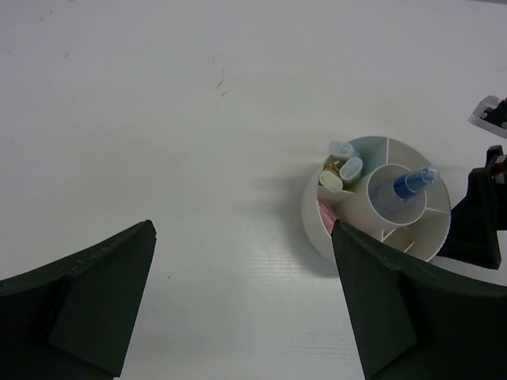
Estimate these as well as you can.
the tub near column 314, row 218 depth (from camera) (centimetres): 33.9
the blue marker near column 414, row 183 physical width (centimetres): 2.0
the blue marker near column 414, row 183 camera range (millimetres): 285
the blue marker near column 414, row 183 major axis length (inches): 1.7
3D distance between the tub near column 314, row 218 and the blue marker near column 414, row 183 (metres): 0.106
